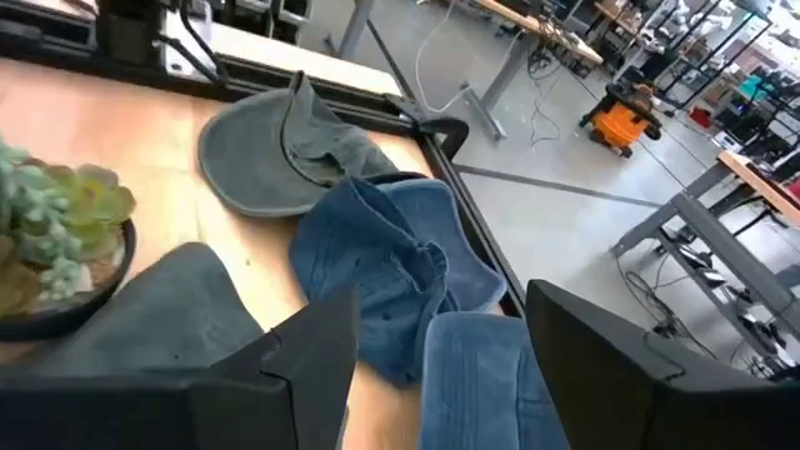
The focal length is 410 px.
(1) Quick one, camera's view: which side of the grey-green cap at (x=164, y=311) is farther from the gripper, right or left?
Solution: left
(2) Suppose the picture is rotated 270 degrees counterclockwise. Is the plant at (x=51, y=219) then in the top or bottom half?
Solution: top
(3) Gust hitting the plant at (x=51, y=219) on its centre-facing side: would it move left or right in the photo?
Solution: left
